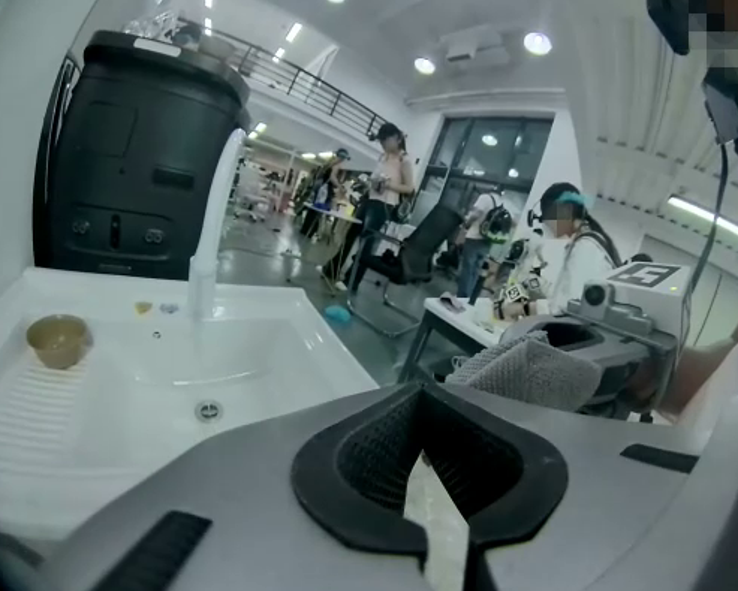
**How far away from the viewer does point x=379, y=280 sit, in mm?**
2531 millimeters.

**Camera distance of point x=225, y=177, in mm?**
226 millimeters.

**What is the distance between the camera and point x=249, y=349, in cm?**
50.6 centimeters.

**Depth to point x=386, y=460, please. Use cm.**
8.3 centimeters.

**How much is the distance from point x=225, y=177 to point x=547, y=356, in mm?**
326 millimeters.

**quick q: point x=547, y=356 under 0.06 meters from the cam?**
No.

